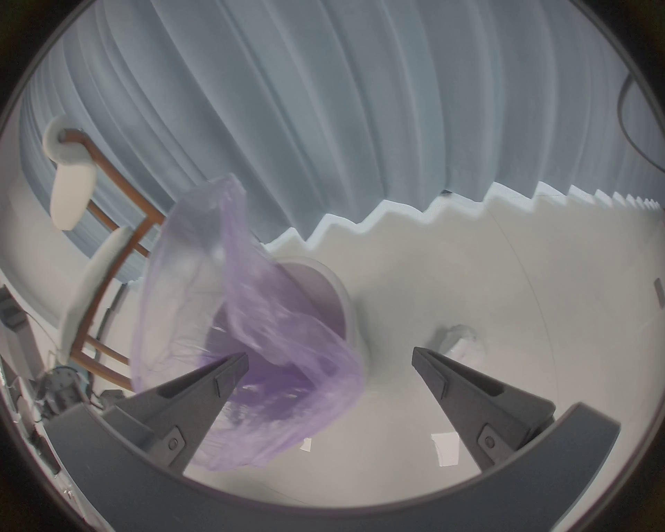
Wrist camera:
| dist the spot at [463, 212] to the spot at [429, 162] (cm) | 18.6 |
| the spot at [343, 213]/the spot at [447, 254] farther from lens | spot at [343, 213] |
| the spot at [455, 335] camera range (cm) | 25.9 |
